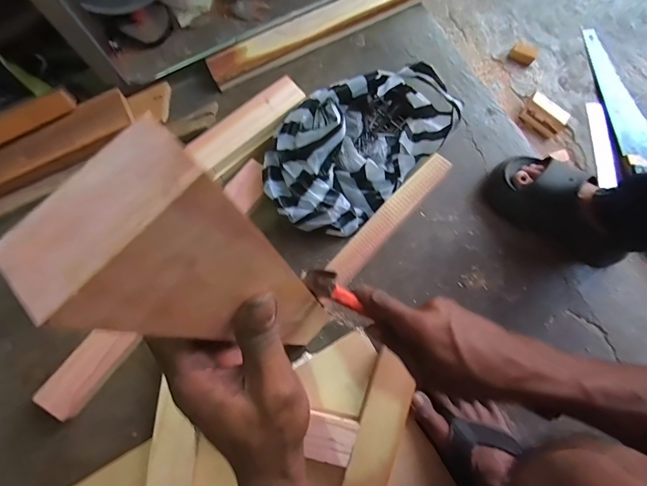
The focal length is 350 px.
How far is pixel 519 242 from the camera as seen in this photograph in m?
0.599

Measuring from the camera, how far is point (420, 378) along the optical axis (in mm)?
298

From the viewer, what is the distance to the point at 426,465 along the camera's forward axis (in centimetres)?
51.3

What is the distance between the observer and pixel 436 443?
0.503m

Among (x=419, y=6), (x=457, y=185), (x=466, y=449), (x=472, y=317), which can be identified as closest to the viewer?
(x=472, y=317)

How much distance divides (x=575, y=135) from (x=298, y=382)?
902mm

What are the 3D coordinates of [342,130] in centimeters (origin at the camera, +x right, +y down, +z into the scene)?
(2.8, -16.9, 52.1)

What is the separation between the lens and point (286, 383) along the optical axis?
0.633 ft

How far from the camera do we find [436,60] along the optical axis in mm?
678

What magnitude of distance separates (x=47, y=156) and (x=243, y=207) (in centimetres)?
35.6

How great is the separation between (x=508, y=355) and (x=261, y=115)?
1.689 feet

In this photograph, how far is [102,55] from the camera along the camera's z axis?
21.79 inches

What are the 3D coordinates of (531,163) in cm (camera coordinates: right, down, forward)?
(35.3, -13.5, 58.7)

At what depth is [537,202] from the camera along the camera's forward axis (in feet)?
1.858

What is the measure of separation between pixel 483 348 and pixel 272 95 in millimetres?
517

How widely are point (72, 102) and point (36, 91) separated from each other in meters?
0.090

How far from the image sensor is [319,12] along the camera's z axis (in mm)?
668

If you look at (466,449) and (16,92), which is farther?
(16,92)

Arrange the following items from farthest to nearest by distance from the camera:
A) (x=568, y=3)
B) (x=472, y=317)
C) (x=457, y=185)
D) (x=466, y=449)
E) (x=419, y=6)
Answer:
(x=568, y=3) > (x=419, y=6) > (x=457, y=185) > (x=466, y=449) > (x=472, y=317)

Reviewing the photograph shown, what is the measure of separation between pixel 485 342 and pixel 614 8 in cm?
107.1

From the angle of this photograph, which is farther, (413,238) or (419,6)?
(419,6)

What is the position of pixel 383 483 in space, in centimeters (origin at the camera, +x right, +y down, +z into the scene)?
(8.3, 33.1, 47.7)

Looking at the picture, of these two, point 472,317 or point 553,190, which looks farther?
point 553,190
